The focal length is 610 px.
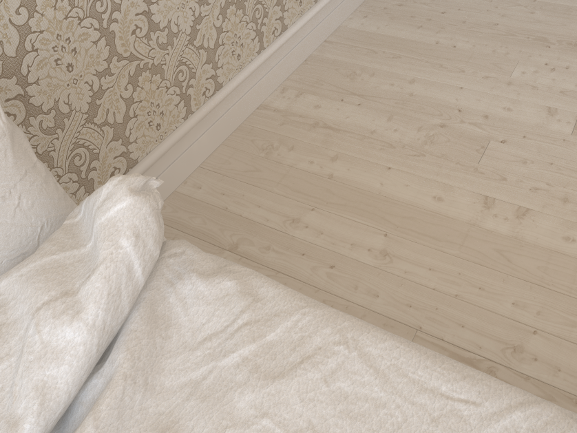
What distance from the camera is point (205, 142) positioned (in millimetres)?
1738

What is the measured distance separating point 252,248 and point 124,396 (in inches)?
33.1

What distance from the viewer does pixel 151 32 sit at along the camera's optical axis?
4.64 feet

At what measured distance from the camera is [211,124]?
68.4 inches

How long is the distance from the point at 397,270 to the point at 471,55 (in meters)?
0.97

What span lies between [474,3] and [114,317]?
204cm

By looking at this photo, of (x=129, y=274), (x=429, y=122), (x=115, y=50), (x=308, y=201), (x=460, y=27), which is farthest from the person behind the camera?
(x=460, y=27)

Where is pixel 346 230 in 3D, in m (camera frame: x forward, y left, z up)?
(1.52, -0.14, -0.03)

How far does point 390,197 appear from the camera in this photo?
1.59 m

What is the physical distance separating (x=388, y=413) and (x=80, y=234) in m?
0.43

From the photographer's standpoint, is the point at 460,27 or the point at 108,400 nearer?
the point at 108,400

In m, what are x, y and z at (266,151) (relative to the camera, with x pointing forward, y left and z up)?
(1.76, 0.06, 0.19)

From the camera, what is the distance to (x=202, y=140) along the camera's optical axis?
1718 mm

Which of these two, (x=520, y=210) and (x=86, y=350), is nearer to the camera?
(x=86, y=350)

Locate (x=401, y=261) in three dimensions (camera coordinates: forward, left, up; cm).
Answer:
(144, -26, -10)

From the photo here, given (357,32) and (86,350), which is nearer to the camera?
(86,350)

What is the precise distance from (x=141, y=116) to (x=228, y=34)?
1.27 ft

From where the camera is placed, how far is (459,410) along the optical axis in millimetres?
678

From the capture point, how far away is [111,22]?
1298 mm

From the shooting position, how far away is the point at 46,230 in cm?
85

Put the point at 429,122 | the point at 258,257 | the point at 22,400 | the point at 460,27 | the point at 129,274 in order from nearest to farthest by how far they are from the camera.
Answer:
1. the point at 22,400
2. the point at 129,274
3. the point at 258,257
4. the point at 429,122
5. the point at 460,27

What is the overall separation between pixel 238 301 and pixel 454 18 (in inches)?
70.5

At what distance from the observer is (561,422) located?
2.17 feet
